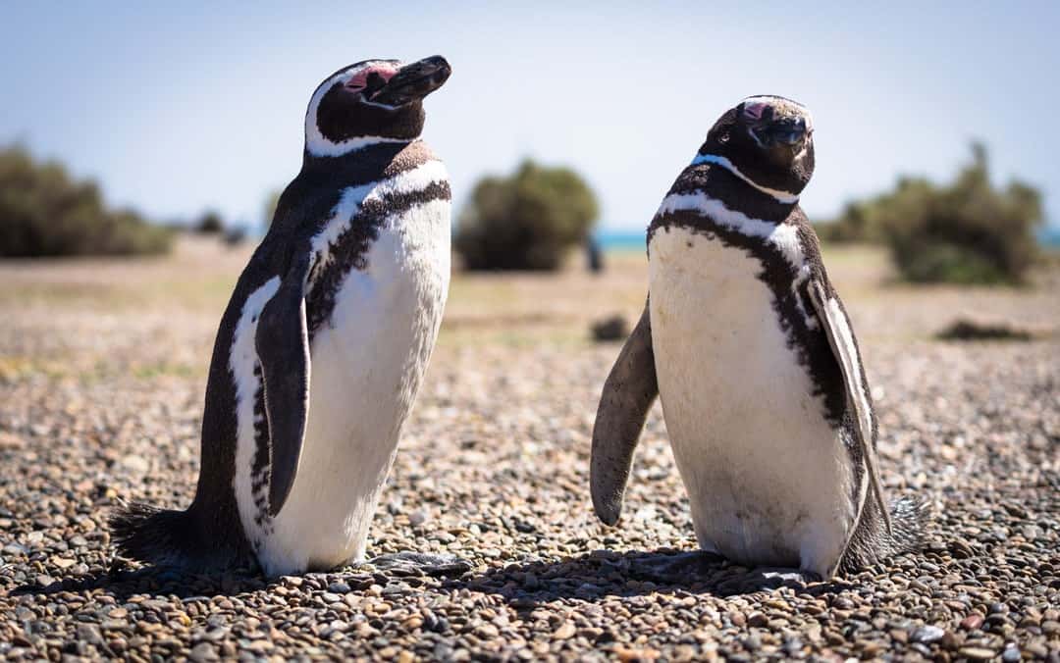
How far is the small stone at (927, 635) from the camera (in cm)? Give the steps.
Endpoints: (911, 634), (944, 634)
Actual size ~ 10.3 cm
Size in the image = 944 - 911 = 33 px
Focal length ~ 940 px
Depth = focal length * actual size / size in the image = 940 * 10.3 / 33 = 293.4 cm
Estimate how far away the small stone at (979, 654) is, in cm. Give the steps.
Endpoints: (958, 651), (996, 656)
Actual size ~ 11.4 cm
Size in the image = sqrt((996 - 958)**2 + (656 - 651)**2) = 38 px
Depth = focal length * actual size / size in the image = 940 * 11.4 / 38 = 282.0 cm
